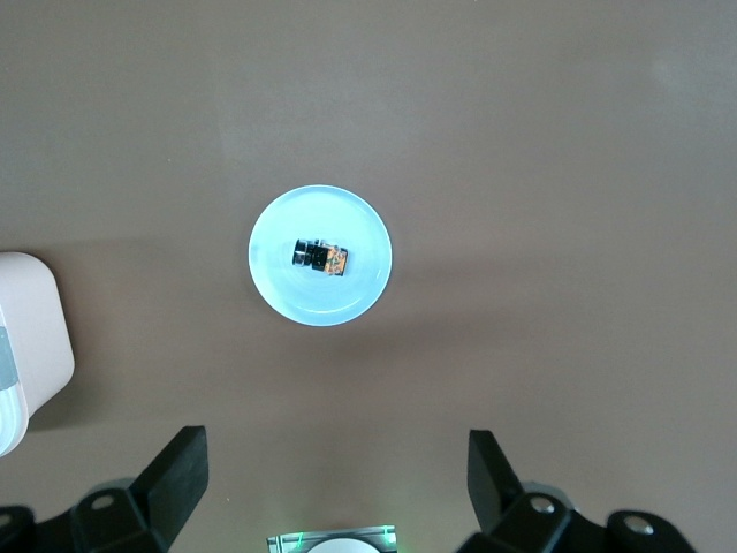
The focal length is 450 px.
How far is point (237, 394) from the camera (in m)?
0.634
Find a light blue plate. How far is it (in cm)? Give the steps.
Pixel: (321, 304)
Opposite edges: (248, 255), (392, 255)
Span in the image = 392 − 248 = 144 px
Actual span ≈ 18.7 cm
Distance = focal length × actual span ÷ span in the image = 450 × 18.7 ÷ 144 = 58.4 cm
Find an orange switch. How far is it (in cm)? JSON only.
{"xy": [319, 257], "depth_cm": 56.8}
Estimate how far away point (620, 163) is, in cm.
58.4
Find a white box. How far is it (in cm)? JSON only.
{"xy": [29, 333], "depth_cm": 50.7}
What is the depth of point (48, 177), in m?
0.565
